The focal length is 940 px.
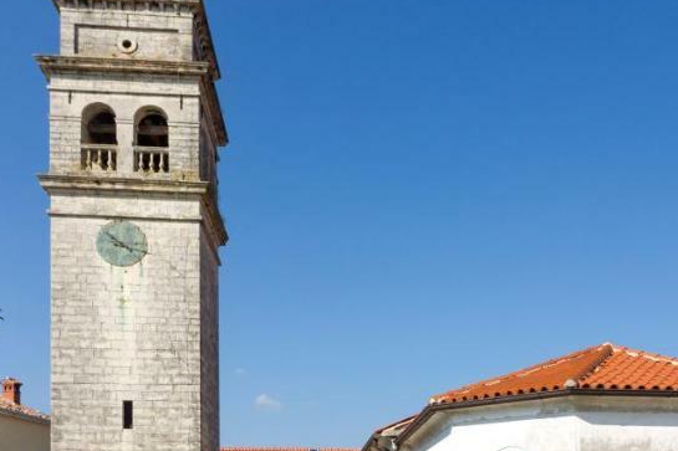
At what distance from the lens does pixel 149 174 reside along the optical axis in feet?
90.1

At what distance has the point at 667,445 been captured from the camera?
43.2 feet

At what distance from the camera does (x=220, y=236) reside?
31.2 m

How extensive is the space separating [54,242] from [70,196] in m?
1.36

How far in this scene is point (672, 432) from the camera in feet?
43.3

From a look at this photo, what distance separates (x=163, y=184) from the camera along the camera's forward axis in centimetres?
2737

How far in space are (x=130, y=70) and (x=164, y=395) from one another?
9.39 m

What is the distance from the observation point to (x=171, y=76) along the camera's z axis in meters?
28.1

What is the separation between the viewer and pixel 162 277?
27.1 meters

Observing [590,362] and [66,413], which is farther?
[66,413]

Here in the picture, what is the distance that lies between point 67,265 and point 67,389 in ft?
11.2

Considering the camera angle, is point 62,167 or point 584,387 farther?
point 62,167

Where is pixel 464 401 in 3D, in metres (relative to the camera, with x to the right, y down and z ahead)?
(1.92, 2.69, 14.13)

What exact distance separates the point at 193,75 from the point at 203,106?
108 centimetres

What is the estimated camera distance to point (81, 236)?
88.5 ft

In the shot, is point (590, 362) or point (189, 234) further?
point (189, 234)

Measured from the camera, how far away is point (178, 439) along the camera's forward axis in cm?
2629

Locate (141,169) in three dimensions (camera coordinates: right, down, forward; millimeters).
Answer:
(-5677, -1598, 27948)

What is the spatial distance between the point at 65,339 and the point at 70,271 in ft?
6.21

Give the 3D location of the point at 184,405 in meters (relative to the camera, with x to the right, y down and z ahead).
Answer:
(-4.25, 5.04, 26.49)

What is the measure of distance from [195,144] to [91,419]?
827 cm
